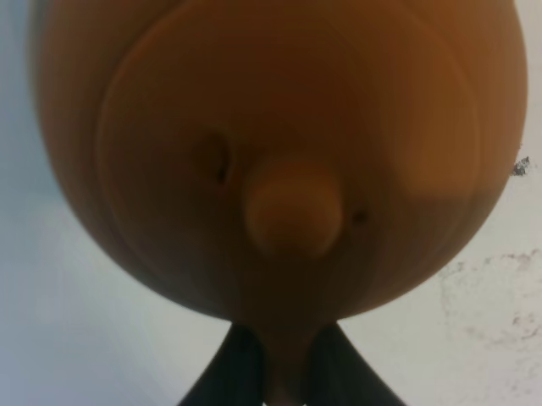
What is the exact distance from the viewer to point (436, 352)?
17.7 centimetres

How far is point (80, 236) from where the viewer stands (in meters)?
0.15

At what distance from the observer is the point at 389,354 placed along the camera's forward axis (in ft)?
0.58

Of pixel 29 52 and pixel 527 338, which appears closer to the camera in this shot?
pixel 29 52

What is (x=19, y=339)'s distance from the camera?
16.4 centimetres

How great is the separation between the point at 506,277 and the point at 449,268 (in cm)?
2.0

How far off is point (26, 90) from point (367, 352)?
5.16 inches

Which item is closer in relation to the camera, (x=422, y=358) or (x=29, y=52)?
(x=29, y=52)

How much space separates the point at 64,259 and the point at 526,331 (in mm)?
152

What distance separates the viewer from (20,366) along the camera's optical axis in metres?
0.17

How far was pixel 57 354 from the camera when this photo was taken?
16.7cm

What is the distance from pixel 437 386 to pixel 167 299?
0.10 metres

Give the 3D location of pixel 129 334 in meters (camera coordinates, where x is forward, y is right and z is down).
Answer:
(0.166, -0.045, 0.043)

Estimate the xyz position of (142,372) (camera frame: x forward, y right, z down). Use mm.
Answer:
(171, -42, 57)

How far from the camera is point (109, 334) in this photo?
16.5 cm

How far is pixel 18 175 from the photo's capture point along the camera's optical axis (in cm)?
14.5

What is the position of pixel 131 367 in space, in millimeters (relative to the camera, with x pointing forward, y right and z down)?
(170, -45, 55)

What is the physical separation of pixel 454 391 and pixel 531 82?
0.11 m

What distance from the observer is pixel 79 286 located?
158 millimetres

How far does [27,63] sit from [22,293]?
0.07 m
